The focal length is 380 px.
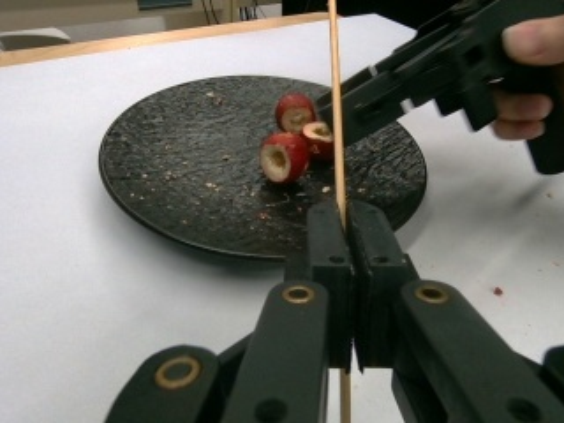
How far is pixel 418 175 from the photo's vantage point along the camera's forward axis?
0.243m

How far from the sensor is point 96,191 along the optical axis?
0.242 m

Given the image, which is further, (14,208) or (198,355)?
(14,208)

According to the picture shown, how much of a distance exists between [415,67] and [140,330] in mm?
176

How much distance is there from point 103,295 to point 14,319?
3.6 centimetres

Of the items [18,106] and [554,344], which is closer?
[554,344]

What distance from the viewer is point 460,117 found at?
358 mm

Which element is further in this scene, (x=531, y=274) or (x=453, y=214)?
(x=453, y=214)

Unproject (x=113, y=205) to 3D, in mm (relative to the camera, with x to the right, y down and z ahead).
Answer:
(-100, -4, 233)

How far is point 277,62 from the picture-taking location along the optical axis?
1.369 feet

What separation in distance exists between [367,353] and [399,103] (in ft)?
0.469

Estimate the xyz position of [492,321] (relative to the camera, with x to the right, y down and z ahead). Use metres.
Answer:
(0.108, 0.056, 0.189)

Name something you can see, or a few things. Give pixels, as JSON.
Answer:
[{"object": "thin wooden stick", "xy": [335, 106]}]

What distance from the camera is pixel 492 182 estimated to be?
0.282 meters

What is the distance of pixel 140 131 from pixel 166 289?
0.120 meters

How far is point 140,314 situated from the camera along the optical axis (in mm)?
180

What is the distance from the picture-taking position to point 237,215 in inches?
8.54

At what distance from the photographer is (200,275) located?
7.83 inches
